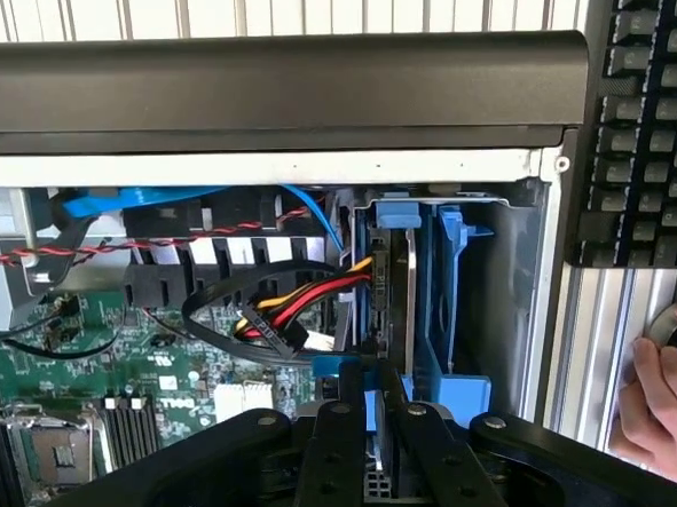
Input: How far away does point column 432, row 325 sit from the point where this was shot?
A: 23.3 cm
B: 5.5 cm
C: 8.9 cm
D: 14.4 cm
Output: A
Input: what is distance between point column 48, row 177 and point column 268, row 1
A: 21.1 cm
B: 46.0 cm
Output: A
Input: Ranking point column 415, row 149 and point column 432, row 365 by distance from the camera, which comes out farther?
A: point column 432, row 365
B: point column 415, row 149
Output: A
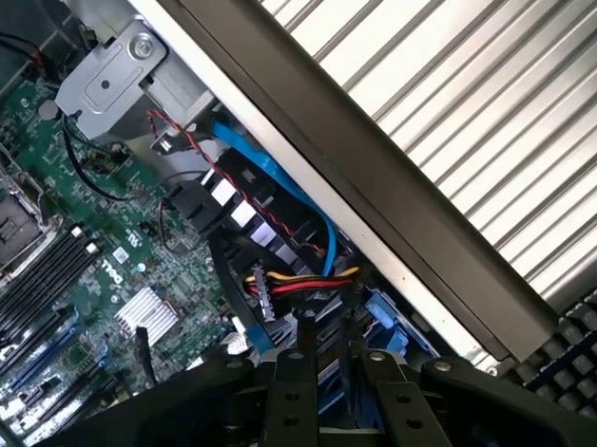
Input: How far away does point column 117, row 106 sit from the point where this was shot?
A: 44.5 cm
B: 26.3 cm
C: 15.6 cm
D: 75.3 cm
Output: B
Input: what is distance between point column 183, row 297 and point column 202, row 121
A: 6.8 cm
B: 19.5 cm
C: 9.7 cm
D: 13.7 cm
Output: B
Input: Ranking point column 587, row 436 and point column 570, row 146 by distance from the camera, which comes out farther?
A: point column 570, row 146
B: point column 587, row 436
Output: A
